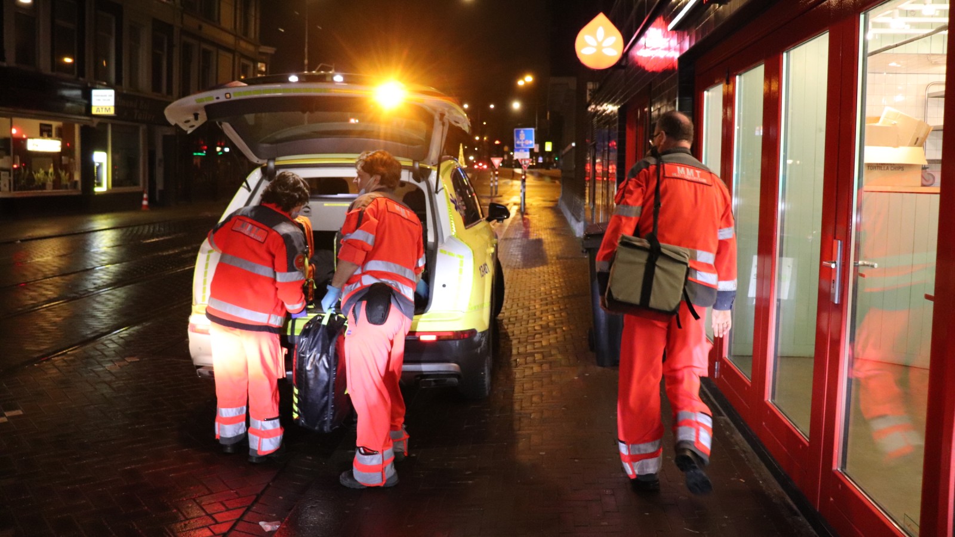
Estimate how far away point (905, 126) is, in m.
4.377
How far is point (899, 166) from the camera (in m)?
4.480
